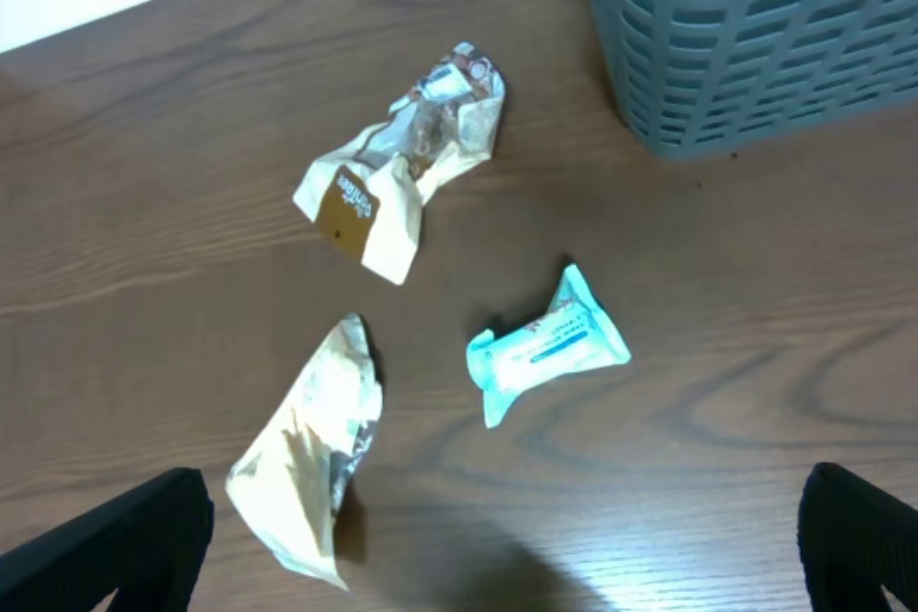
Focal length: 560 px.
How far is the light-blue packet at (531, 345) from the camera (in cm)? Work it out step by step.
Real size ~ 11.5 cm
Endpoints: (471, 374), (603, 311)
Size in the image = sqrt((603 - 471)**2 + (374 - 311)**2) = 146 px
Distance = focal length * real size / size in the image = 560 * 11.5 / 146 = 44.1 cm
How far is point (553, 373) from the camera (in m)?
0.421
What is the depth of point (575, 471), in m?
0.435
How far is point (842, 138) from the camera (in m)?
0.443
